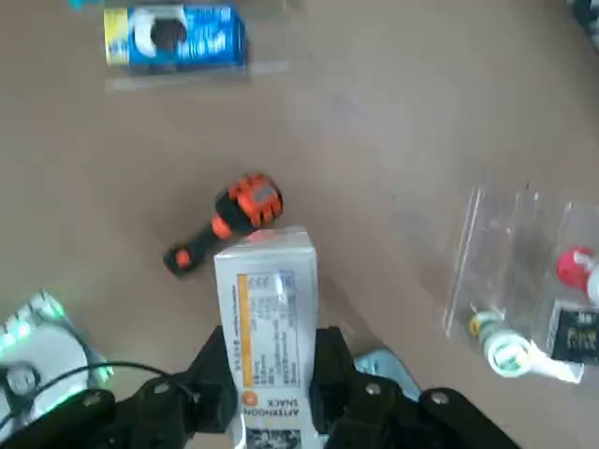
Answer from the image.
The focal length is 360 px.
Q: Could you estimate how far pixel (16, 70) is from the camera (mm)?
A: About 589 mm from the camera.
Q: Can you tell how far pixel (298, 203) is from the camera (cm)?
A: Close to 56.9 cm.
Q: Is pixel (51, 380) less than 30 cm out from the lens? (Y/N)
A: N.
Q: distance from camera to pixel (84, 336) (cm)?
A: Around 67.6 cm.
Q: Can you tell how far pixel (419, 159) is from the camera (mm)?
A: I'd say 531 mm.
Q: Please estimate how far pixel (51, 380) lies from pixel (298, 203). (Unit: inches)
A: It's about 20.3 in.
